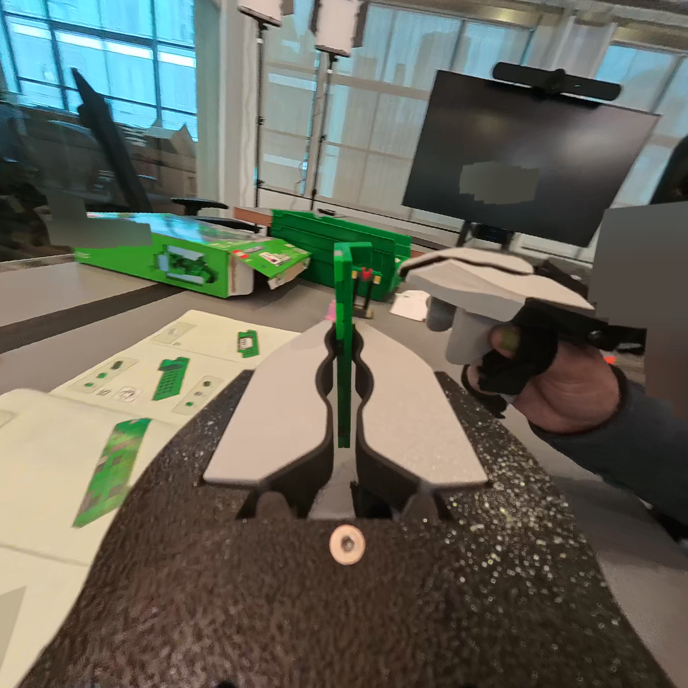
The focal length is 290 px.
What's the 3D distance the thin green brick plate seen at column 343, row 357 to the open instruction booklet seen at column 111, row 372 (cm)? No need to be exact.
24 centimeters or so.
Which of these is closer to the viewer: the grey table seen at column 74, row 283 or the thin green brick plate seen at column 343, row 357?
Pretty sure it's the thin green brick plate.
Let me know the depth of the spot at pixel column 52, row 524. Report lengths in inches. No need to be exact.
The depth is 6 inches.
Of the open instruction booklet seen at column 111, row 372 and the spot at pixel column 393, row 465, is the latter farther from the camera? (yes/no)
No.
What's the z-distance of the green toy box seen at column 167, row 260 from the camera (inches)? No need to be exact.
17 inches or so.
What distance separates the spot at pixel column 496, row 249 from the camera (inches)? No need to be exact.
Approximately 8 inches.
